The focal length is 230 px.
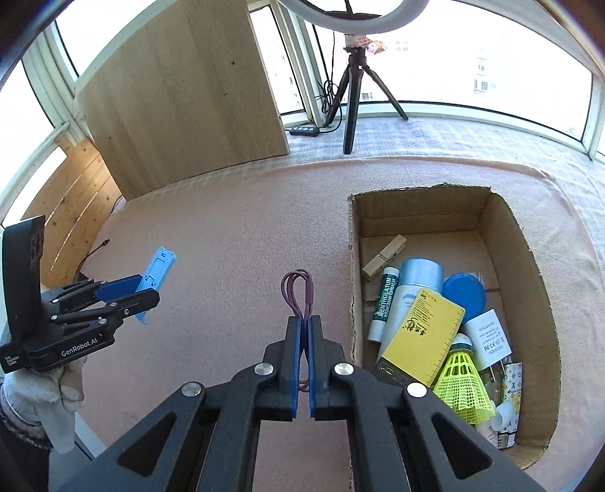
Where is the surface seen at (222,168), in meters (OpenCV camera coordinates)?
(-0.176, -0.203, 0.453)

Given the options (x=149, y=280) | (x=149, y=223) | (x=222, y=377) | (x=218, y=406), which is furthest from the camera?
(x=149, y=223)

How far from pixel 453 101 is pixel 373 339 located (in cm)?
56.8

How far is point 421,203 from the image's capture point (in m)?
0.213

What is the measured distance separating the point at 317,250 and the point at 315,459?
0.223 meters

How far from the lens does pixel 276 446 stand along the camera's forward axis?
165 millimetres

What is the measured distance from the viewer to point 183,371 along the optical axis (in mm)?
228

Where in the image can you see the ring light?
(354, 15)

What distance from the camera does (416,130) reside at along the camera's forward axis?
1.219 ft

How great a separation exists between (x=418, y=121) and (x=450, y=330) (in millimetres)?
441

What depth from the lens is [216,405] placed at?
0.205 ft

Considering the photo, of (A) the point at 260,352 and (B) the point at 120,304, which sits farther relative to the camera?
(A) the point at 260,352

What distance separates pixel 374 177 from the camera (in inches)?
12.42

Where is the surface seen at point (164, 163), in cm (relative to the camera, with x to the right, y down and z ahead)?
(-33.7, -23.8, 45.3)

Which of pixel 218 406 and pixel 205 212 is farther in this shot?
pixel 205 212

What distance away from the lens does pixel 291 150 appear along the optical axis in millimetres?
420

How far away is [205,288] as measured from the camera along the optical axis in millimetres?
285

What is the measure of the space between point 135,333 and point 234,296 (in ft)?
0.621
